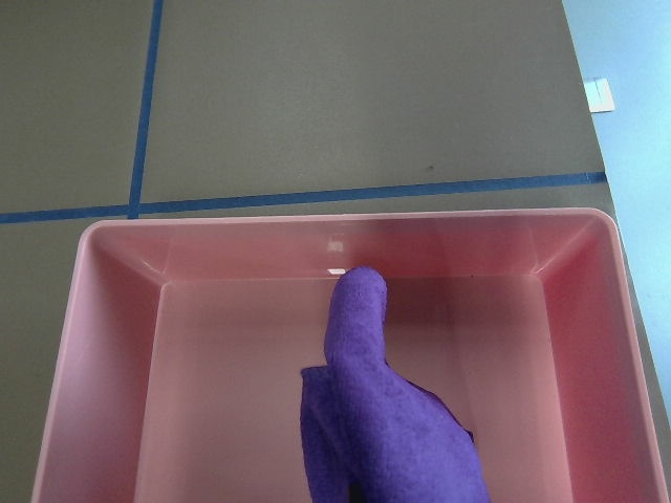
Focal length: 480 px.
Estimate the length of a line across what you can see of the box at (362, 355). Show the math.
Actual size ≈ 32.9 cm
Endpoints: (59, 355), (639, 355)
Size in pixels = 639 - 59 = 580 px
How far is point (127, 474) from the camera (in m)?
0.337
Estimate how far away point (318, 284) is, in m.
0.388
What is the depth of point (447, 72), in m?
0.450
